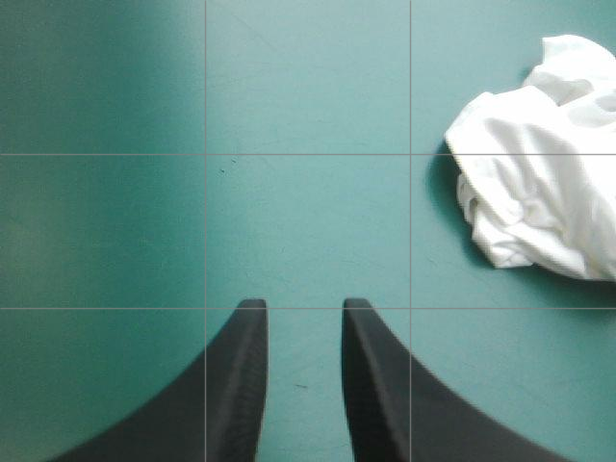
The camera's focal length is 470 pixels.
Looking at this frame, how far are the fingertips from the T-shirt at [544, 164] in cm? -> 30.0
